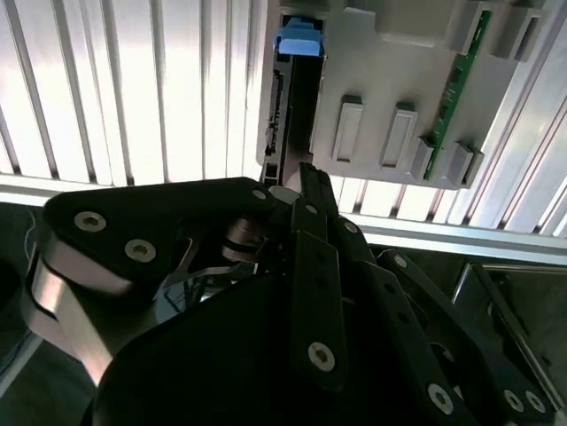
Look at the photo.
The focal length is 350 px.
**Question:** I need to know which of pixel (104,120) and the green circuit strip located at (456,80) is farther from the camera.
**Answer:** pixel (104,120)

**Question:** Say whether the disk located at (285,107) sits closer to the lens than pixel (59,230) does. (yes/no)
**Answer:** no

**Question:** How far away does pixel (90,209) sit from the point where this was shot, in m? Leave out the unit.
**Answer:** 0.08

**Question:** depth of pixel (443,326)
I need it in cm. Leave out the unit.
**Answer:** 10

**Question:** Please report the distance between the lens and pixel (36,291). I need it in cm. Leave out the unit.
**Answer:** 8

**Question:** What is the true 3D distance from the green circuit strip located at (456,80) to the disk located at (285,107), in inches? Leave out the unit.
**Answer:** 7

